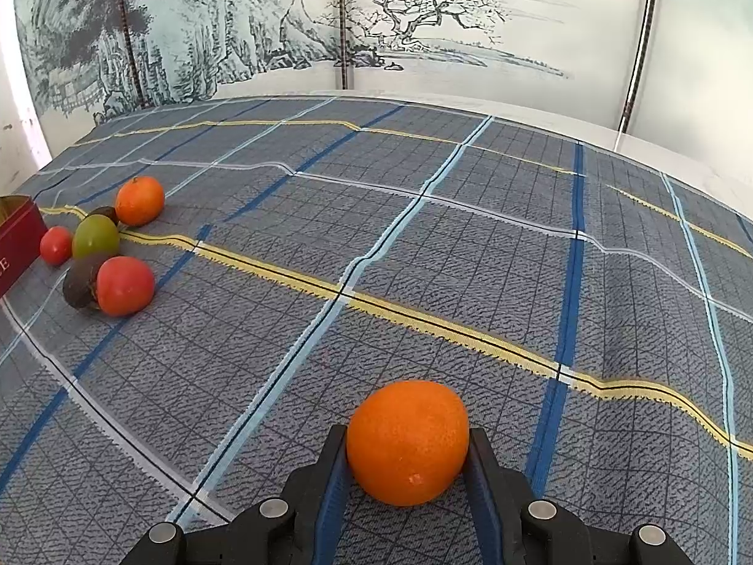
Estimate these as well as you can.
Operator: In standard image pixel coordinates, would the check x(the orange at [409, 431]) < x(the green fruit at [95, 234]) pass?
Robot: No.
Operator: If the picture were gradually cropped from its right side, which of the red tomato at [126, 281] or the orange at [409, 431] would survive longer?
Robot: The red tomato.
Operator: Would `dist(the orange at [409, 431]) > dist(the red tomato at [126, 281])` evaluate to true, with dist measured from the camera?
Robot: No.
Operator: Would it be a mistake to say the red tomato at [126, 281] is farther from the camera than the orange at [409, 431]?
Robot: No.
